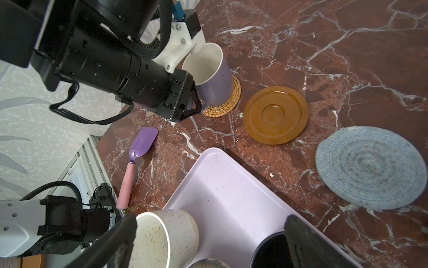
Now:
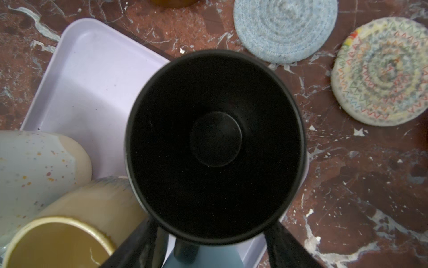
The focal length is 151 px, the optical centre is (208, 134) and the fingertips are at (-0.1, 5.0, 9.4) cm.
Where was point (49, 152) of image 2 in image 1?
[187, 231]
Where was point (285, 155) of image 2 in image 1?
out of view
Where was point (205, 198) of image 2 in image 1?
out of view
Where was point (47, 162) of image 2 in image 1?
[187, 238]
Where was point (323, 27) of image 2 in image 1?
[411, 186]
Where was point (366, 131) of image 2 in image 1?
out of view
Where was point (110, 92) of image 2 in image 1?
[219, 191]
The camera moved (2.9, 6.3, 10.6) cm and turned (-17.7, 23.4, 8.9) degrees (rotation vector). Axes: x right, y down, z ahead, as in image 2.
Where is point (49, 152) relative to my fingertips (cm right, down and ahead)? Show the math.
In image 1: (187, 231)
Lens distortion: small
Corrected for the turn = (187, 231) rotated by (17.7, -23.4, -8.9) degrees = (137, 188)
Parallax in x = 137 - 49 = 88 px
Pixels from centre = 137 - 208 = -71 px
Depth = (focal length * move right - pixels from centre * move ahead) / parallax = (151 * 2.9 - (-71) * 10.6) / 88 = (437.9 - (-752.6)) / 88 = 1190.5 / 88 = 13.5 cm
Right of the camera = (x - centre x) * depth / focal length = (49 - 208) * 13.5 / 151 = -14.2 cm
Down from the camera = (y - centre y) * depth / focal length = (152 - 134) * 13.5 / 151 = 1.6 cm
Offset = (right, down, depth) - fingertips = (-14.2, 1.6, 13.5) - (-0.1, 5.0, 9.4) = (-14.1, -3.4, 4.1) cm
Would the fingertips close on that exact spot? no
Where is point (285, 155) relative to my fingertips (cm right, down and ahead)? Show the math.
In image 1: out of view, so can't triangulate
Estimated depth: about 8.3 cm
Right of the camera = (x - centre x) * depth / focal length = (285 - 208) * 8.3 / 151 = 4.2 cm
Down from the camera = (y - centre y) * depth / focal length = (155 - 134) * 8.3 / 151 = 1.2 cm
Offset = (right, down, depth) - fingertips = (4.2, 1.2, 8.3) - (-0.1, 5.0, 9.4) = (4.3, -3.8, -1.1) cm
Would the fingertips close on that exact spot? no
